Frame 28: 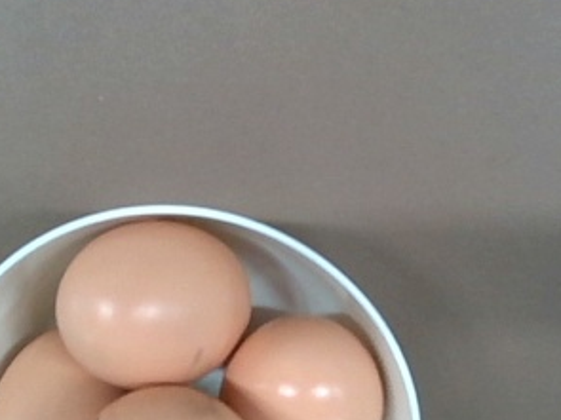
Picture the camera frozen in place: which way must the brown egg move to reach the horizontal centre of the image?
right
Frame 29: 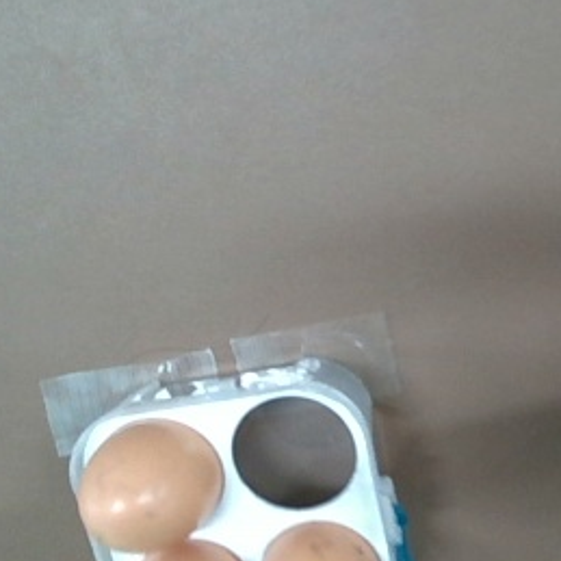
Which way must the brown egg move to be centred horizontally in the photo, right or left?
right
